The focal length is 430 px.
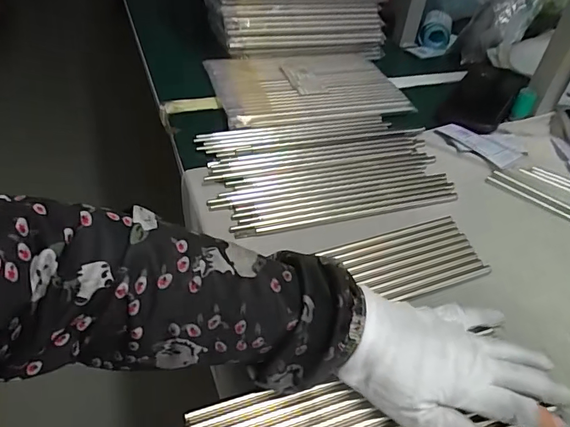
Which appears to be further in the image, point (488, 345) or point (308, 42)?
point (308, 42)

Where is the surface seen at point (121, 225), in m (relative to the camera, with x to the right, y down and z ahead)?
(-0.091, 0.007, 0.241)

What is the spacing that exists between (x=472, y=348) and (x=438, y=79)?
502mm

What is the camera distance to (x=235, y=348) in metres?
0.256

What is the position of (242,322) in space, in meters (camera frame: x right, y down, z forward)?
(-0.025, 0.062, 0.250)

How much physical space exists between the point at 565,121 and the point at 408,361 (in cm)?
48.5

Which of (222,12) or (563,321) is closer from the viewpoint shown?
(563,321)

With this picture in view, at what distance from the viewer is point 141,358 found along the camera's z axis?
0.255 metres

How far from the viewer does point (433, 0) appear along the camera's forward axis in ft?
2.724

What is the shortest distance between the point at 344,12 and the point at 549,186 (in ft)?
1.301

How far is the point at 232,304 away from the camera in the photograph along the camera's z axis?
25.0 centimetres

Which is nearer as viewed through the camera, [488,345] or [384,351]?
[384,351]

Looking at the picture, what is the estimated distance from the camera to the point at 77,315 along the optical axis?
22.8cm

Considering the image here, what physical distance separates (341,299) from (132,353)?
0.127 metres

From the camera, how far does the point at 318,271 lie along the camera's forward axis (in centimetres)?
27.5

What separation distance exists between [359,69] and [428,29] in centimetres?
21.4

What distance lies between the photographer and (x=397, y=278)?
0.372m

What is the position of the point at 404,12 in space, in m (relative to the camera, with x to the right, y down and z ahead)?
(0.210, -0.354, 0.763)

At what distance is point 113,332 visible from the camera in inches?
9.64

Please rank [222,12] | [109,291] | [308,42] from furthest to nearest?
[308,42], [222,12], [109,291]

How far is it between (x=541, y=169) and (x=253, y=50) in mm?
422

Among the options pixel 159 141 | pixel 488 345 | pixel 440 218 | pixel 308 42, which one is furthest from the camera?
pixel 159 141

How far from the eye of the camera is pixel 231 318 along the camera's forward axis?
250mm
